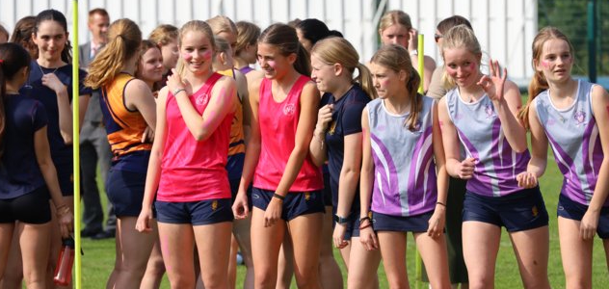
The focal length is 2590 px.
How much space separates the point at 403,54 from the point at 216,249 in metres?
1.47

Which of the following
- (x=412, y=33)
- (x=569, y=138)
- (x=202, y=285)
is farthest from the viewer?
(x=412, y=33)

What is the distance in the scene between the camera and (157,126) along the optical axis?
46.5ft

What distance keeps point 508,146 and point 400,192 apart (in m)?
0.63

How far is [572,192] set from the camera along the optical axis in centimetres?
1354

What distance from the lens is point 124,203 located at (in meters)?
14.9

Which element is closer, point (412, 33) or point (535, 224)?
point (535, 224)

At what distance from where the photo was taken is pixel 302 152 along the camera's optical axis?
1411 centimetres

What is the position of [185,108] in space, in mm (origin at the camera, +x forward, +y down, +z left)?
(13807, -192, 634)

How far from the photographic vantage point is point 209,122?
13720 millimetres

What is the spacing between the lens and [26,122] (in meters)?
14.3

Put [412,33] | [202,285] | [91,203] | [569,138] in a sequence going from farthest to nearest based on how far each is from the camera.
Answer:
1. [91,203]
2. [412,33]
3. [202,285]
4. [569,138]

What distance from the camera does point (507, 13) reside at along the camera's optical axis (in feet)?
143

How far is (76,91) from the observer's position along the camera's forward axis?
47.9 feet

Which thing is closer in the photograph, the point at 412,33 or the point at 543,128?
the point at 543,128

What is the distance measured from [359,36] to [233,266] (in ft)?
90.9

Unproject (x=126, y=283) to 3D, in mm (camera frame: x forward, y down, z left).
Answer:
(15060, 809, 1032)

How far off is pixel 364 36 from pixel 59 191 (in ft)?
98.9

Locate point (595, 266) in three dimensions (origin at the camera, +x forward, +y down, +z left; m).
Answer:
(20.84, 0.98, -2.34)

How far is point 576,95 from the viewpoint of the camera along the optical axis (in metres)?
13.4

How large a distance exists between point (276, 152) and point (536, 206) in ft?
5.19

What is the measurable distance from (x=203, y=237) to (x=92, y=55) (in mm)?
12326

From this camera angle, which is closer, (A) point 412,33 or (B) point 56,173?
(B) point 56,173
